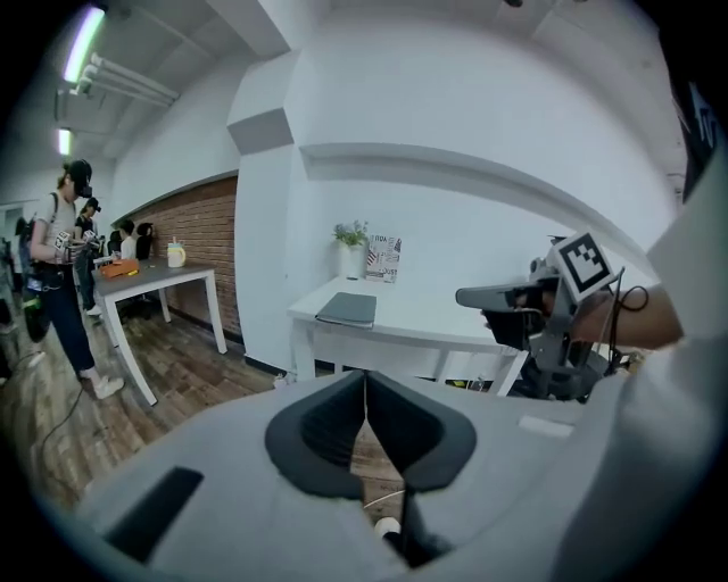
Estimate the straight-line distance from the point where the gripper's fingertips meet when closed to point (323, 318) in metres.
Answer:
0.350

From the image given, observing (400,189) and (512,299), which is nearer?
(512,299)

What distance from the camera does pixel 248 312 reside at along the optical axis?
102.5 cm

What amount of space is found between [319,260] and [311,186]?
47.3 centimetres

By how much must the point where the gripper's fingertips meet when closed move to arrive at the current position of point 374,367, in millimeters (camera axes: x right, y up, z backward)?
(66, -529, -1074)

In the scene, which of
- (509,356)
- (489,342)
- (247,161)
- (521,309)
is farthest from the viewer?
(247,161)

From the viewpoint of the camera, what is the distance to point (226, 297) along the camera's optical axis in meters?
1.282

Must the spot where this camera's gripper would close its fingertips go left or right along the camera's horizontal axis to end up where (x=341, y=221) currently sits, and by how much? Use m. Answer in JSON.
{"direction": "left", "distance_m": 0.144}

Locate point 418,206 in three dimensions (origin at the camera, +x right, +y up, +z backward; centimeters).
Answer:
(30.5, 46.9, -90.4)

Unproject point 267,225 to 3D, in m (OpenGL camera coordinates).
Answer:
(-0.542, 0.352, -0.860)

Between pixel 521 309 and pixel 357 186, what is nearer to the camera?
pixel 521 309

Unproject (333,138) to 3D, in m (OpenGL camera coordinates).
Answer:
(-0.161, 0.790, -0.725)

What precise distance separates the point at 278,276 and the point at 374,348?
30.48 inches

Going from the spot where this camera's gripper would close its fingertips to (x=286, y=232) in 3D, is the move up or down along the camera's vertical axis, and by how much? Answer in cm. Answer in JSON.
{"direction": "up", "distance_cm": 35.4}

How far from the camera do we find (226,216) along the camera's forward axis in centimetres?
110.9

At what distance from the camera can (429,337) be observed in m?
0.438

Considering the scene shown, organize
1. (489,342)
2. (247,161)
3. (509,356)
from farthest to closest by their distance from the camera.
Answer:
(247,161), (509,356), (489,342)

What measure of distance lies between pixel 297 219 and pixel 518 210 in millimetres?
1359

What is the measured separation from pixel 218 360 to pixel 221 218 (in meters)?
1.172

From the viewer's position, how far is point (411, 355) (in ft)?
3.668

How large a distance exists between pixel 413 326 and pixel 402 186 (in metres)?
0.817

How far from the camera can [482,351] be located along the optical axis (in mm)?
453

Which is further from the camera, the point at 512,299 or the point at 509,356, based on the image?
the point at 509,356

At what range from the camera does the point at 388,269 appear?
953 millimetres

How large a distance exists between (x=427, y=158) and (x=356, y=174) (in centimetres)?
41.6

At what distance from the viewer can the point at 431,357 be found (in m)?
1.102

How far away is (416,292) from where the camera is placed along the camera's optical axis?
827 mm
